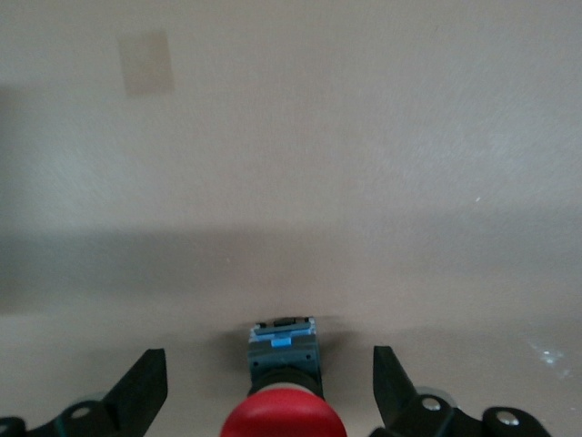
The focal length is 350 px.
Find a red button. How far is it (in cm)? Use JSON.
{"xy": [283, 413], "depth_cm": 10.6}
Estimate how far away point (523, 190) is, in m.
0.168
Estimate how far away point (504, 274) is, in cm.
17.0
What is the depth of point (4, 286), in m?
0.167
